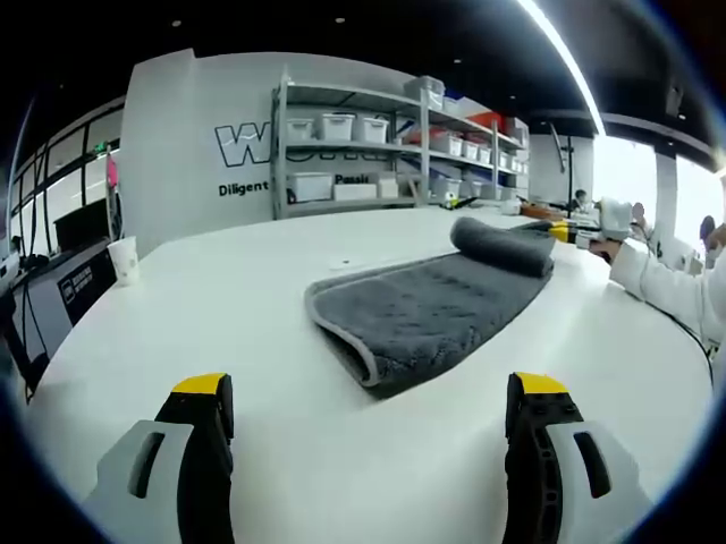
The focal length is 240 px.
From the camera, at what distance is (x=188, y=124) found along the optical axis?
1542mm

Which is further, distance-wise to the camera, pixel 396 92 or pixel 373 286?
pixel 396 92

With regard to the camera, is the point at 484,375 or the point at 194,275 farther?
the point at 194,275

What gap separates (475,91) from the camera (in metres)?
2.929

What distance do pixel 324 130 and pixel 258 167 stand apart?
84.2cm

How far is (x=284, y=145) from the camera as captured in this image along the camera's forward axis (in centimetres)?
163.5

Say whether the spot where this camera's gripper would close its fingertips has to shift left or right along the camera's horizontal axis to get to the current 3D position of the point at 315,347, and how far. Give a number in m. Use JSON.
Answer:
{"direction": "left", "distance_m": 0.039}

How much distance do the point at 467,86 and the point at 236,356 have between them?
4456 millimetres

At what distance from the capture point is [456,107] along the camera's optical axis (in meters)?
2.459

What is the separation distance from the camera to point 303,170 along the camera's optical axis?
7.829 ft

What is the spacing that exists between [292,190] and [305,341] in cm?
219.2

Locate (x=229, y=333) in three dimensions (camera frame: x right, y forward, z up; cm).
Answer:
(-12.9, 19.6, -5.8)

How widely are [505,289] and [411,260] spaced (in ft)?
0.555

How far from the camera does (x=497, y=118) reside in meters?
3.760

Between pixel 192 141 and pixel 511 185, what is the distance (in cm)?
545.6

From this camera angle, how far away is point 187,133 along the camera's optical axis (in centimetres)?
157.6

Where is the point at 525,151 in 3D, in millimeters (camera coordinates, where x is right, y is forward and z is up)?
(3394, 3823, 2575)

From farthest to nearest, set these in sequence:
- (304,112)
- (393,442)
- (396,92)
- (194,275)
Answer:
1. (396,92)
2. (304,112)
3. (194,275)
4. (393,442)

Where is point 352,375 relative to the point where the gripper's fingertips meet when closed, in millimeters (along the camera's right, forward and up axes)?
(-8, 32, -22)

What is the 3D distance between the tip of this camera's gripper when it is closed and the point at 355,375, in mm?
35

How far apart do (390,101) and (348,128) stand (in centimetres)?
74.3

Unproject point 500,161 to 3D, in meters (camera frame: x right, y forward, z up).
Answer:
(2.146, 3.123, 1.769)

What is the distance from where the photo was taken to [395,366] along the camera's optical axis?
0.454 feet

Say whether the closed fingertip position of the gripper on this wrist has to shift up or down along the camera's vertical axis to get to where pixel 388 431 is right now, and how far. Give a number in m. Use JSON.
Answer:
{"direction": "down", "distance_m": 0.039}

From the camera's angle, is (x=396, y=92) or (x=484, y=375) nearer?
(x=484, y=375)

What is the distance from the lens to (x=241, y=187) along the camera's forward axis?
83.17 inches

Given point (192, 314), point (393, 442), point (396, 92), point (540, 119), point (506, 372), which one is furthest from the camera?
point (540, 119)
